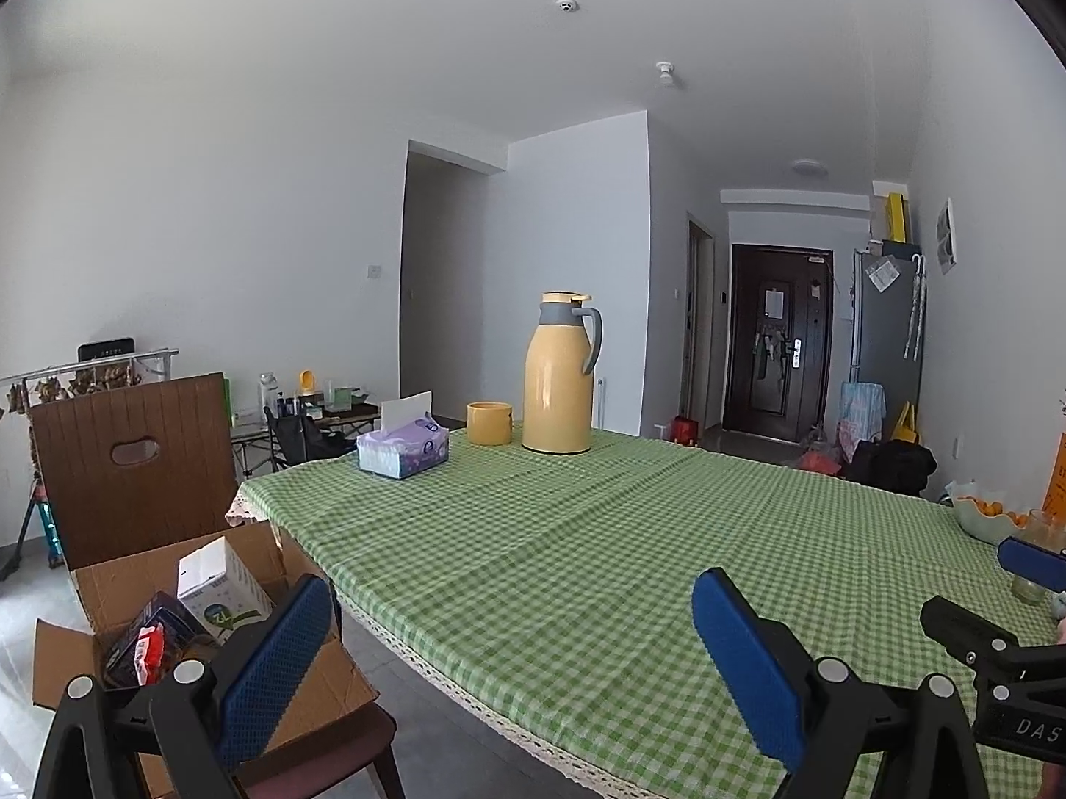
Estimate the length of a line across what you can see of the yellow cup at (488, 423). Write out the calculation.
Real span ≈ 9.4 cm
Edge pixels: (466, 423), (512, 423)
Span in the image = 512 − 466 = 46 px
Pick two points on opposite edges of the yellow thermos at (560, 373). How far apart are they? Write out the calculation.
Real span ≈ 13.6 cm
Edge pixels: (524, 369), (593, 377)
Span in the image = √((593 − 524)² + (377 − 369)²) = 69 px
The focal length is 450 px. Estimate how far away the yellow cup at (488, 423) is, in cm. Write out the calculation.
Distance from the camera = focal length × real span ÷ span in the image = 450 × 9.4 ÷ 46 = 92.0 cm
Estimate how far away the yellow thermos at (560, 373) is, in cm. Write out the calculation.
Distance from the camera = focal length × real span ÷ span in the image = 450 × 13.6 ÷ 69 = 88.7 cm
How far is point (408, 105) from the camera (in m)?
2.615
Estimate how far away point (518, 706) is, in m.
0.276
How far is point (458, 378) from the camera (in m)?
4.289
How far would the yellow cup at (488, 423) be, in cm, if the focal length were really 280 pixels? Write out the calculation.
Distance from the camera = focal length × real span ÷ span in the image = 280 × 9.4 ÷ 46 = 57.2 cm
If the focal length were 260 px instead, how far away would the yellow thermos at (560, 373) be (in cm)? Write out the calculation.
Distance from the camera = focal length × real span ÷ span in the image = 260 × 13.6 ÷ 69 = 51.2 cm
